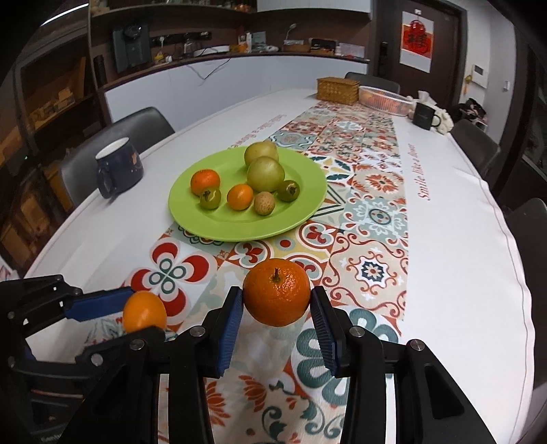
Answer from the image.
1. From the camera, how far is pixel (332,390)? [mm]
129 millimetres
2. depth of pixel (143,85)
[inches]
26.7 inches
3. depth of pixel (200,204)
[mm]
270 millimetres
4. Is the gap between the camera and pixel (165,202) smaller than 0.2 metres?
no
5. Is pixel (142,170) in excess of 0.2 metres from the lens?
yes
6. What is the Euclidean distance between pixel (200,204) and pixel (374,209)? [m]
0.238 metres
